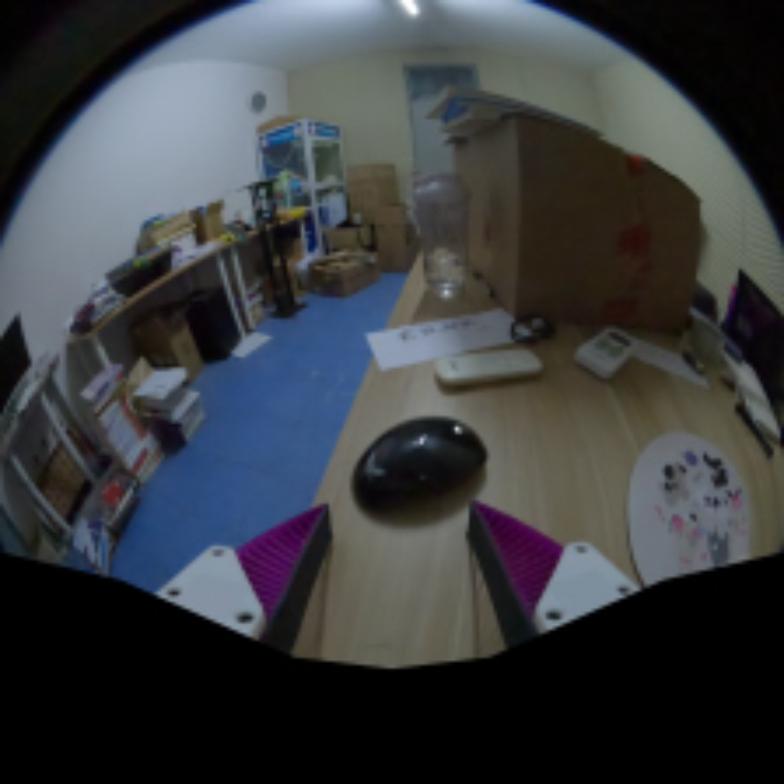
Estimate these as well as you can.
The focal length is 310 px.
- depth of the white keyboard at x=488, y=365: 0.32 metres
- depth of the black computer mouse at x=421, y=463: 0.21 metres
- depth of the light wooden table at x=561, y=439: 0.25 metres
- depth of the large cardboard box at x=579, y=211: 0.30 metres
